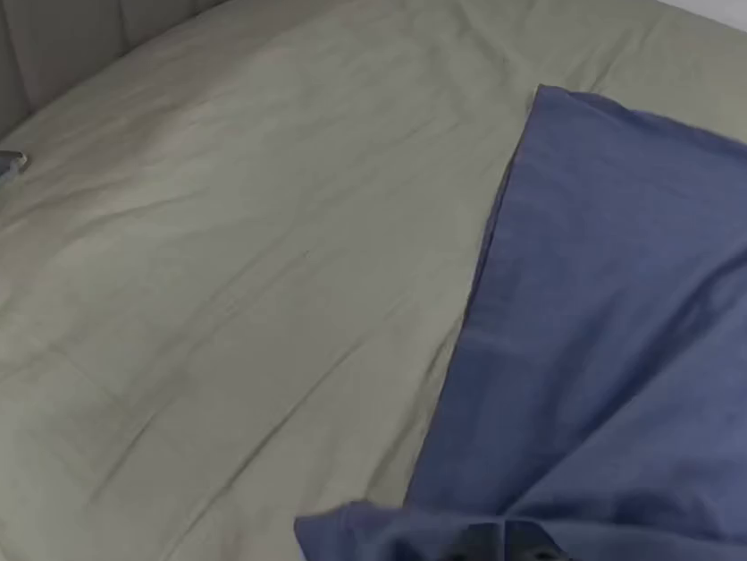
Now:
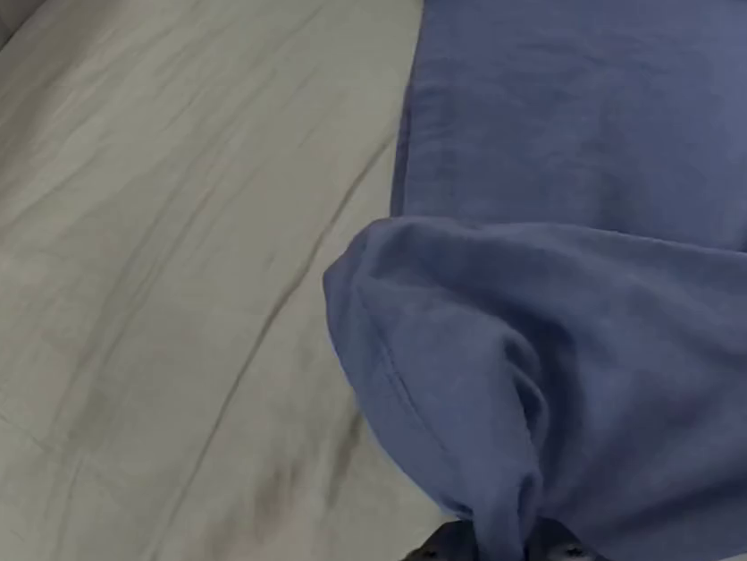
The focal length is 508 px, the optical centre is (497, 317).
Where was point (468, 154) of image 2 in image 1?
[517, 275]
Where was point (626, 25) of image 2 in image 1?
[655, 199]
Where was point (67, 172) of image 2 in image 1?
[178, 193]
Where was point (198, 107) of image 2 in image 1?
[306, 180]
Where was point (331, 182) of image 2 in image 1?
[409, 270]
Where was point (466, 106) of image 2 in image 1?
[521, 239]
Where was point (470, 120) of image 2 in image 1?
[522, 250]
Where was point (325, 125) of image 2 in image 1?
[410, 226]
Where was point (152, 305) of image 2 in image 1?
[245, 321]
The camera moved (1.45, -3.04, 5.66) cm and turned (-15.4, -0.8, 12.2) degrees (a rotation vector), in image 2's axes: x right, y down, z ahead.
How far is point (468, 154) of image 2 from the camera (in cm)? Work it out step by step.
In image 1: (517, 275)
Lens distortion: small
Corrected for the turn = (517, 275) rotated by (15.4, 0.8, -12.2) degrees = (500, 127)
Parallax in x = 500 - 468 = 32 px
Pixels from centre = 500 - 497 = 3 px
Depth = (focal length · move right - pixels from centre · move ahead) / parallax = (508 · 1.45 - 3 · 5.66) / 32 = (736.6 - 16.98) / 32 = 719.62 / 32 = 22.5 cm
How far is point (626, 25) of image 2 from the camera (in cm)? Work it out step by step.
In image 1: (655, 199)
Lens distortion: too large to triangulate
Estimated depth ≈ 26.5 cm
